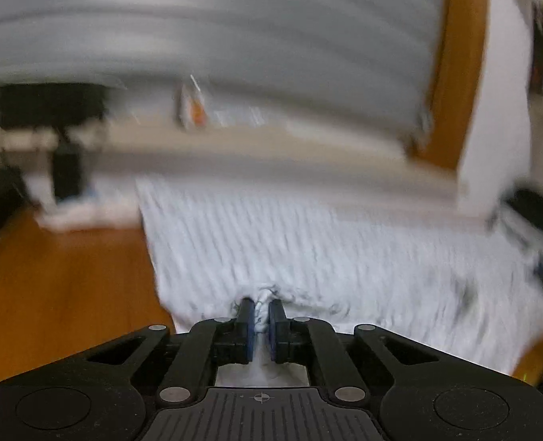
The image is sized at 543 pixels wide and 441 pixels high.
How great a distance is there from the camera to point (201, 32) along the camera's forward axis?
384 mm

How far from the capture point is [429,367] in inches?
2.41

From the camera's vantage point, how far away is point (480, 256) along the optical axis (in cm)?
49.0

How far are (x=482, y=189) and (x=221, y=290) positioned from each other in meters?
0.816

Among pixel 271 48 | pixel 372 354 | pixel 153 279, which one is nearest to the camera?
pixel 372 354

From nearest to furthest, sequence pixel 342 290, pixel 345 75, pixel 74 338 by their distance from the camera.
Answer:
1. pixel 74 338
2. pixel 342 290
3. pixel 345 75

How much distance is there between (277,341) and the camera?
0.100m

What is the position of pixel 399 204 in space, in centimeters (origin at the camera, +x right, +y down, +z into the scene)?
(27.5, -3.6, 59.8)

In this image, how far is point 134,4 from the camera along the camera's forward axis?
1.060ft

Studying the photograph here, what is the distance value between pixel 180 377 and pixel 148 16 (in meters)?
0.474

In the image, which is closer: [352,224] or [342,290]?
[342,290]

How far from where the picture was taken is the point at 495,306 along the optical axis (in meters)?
0.326

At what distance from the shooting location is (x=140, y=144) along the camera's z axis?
333 mm

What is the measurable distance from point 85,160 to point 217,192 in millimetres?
203

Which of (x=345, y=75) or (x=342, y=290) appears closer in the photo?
(x=342, y=290)

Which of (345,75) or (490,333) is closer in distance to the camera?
(490,333)

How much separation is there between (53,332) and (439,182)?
0.681 m

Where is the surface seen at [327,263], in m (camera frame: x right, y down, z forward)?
(0.063, 0.048, 0.326)

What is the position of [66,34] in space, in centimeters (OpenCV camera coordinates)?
(-30.4, -28.7, 30.1)

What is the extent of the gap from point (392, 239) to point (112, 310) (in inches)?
15.21

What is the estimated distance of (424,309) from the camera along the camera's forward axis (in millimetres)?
279

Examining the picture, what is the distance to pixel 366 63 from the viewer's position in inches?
19.69

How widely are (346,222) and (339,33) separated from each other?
1.132 ft
